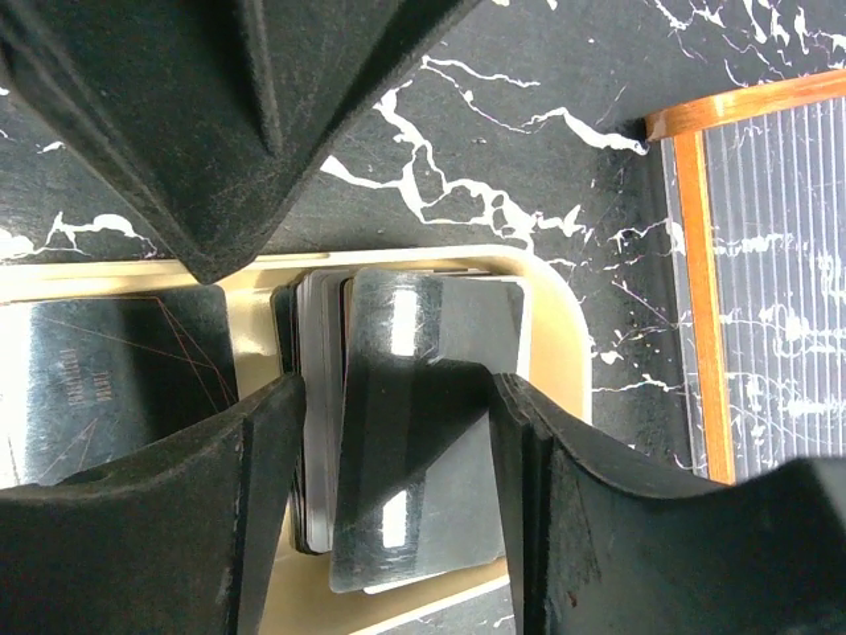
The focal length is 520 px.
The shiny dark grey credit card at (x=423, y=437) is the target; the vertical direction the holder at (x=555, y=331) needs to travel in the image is down.
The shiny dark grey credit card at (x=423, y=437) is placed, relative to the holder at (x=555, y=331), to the left in this shot.
